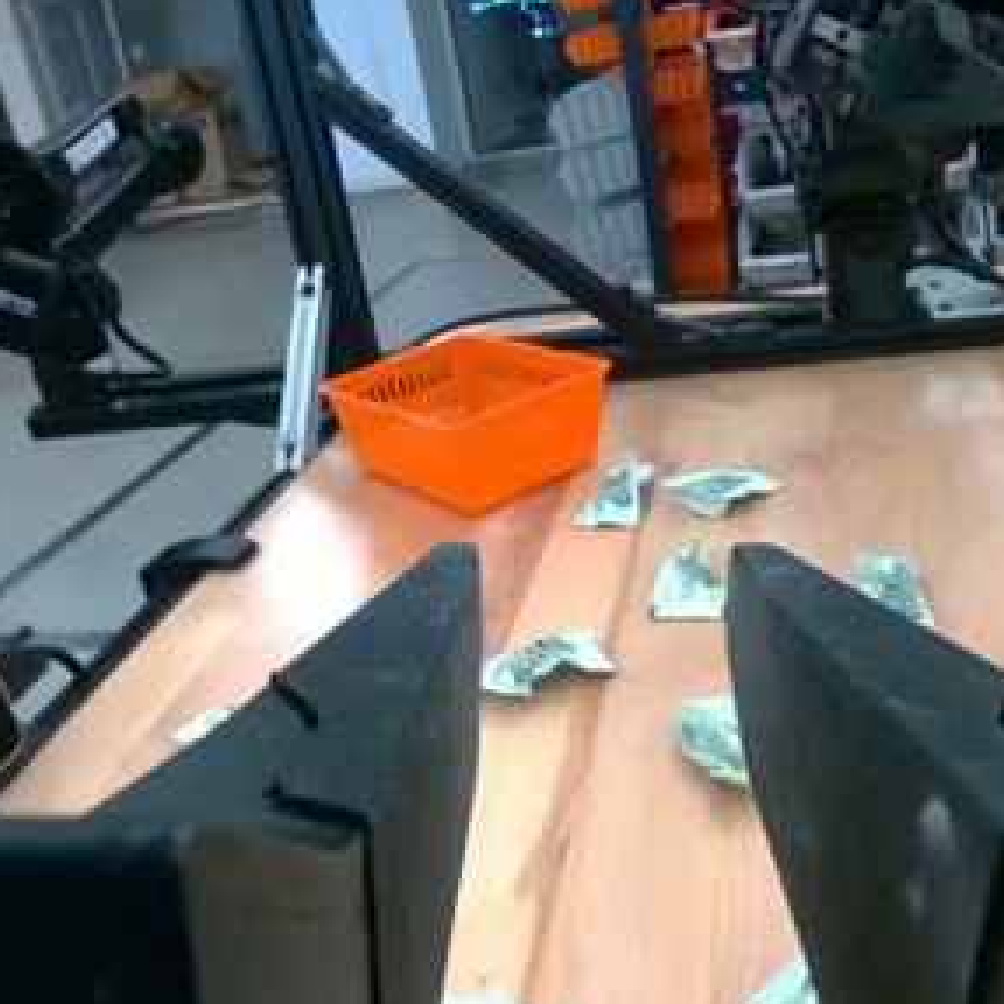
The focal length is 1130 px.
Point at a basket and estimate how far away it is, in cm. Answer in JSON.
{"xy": [453, 446], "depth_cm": 58.2}
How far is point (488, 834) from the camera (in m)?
0.364
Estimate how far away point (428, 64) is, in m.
4.981
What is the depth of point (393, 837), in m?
0.062
